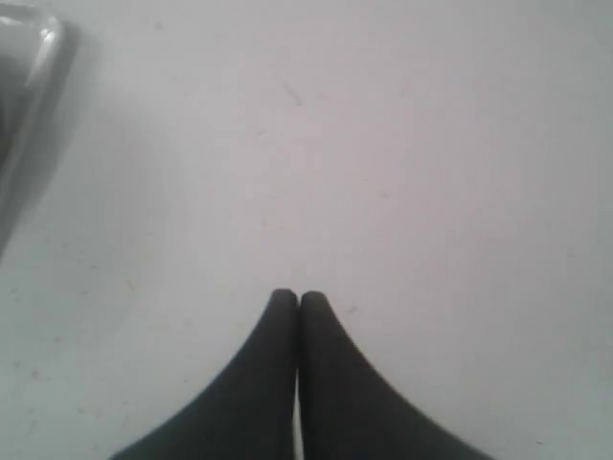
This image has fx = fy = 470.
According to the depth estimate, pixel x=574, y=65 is 449 millimetres from the camera.
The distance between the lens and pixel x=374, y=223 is 352 millimetres.
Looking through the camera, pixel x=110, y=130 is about 354 millimetres away.
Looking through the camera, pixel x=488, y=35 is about 450 millimetres away.
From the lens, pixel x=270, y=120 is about 375 millimetres away.
